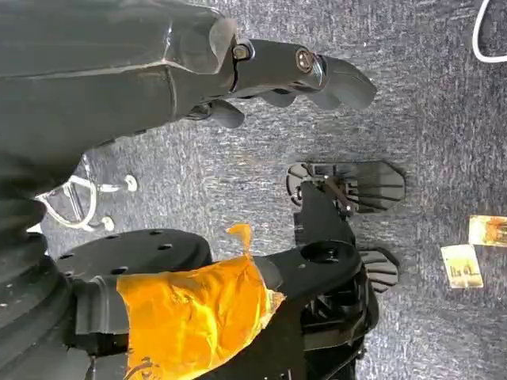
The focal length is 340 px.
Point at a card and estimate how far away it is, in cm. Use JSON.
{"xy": [459, 256], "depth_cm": 63.7}
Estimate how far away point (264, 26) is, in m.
0.67
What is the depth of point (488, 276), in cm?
62.5
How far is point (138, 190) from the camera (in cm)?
98.6
